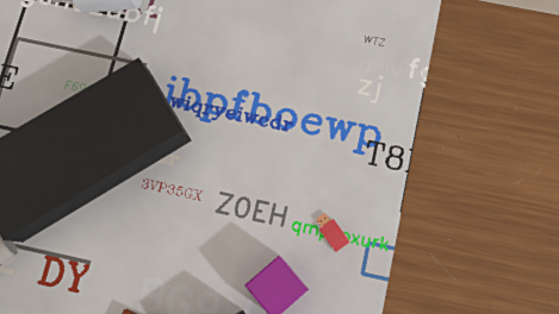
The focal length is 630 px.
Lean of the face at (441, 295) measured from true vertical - 90°
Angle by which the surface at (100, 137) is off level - 0°
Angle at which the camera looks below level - 78°
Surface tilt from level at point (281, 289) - 0°
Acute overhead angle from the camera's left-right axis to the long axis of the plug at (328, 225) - 55°
